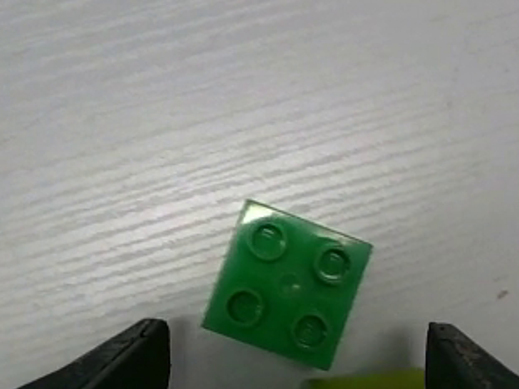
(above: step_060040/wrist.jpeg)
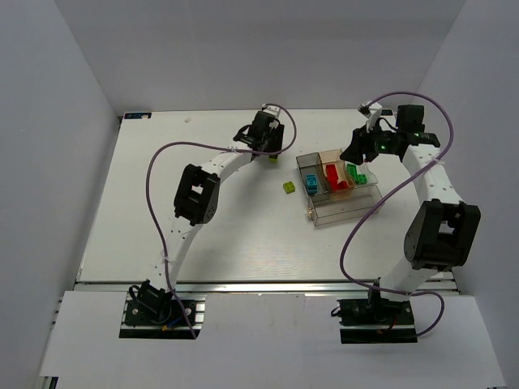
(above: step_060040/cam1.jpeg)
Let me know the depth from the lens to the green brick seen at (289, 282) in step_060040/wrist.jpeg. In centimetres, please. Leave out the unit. 14.7
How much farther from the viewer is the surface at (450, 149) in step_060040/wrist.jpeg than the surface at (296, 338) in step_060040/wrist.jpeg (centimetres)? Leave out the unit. 2.7
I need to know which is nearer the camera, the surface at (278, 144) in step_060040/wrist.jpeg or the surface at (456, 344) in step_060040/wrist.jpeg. surface at (456, 344) in step_060040/wrist.jpeg
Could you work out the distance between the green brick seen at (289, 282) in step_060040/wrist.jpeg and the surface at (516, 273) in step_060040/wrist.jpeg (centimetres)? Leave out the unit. 6.5
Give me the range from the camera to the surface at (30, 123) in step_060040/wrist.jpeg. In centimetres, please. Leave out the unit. 17.2
